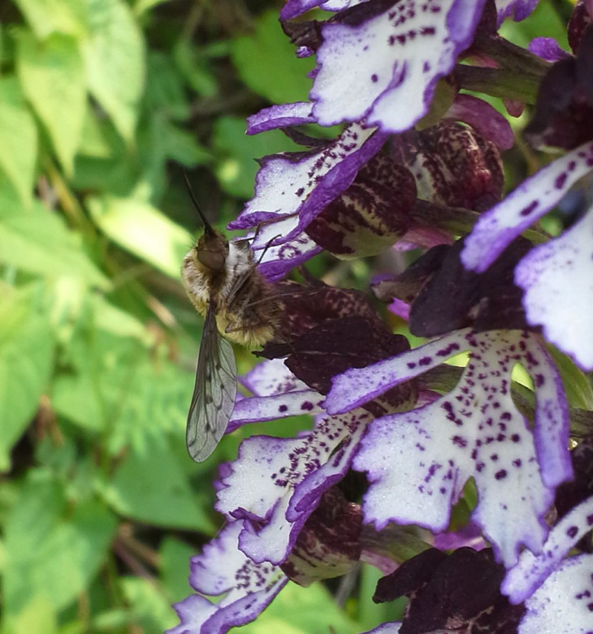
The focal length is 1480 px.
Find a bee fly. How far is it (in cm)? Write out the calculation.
Location: (227, 319)
Endpoints: (184, 172), (201, 461)
Span in the image = sqrt((201 - 184)^2 + (461 - 172)^2) = 289 px
Real span ≈ 1.9 cm
Depth = focal length * real span / span in the image = 1480 * 1.9 / 289 = 9.7 cm
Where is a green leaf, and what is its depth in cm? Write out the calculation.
Location: (54, 88)
Endpoints: (28, 31), (71, 174)
Span in the image = sqrt((71 - 28)^2 + (174 - 31)^2) = 149 px
Real span ≈ 1.6 cm
Depth = focal length * real span / span in the image = 1480 * 1.6 / 149 = 15.9 cm
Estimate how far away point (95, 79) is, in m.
0.161
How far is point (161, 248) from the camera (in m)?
0.163
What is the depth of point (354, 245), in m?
0.086
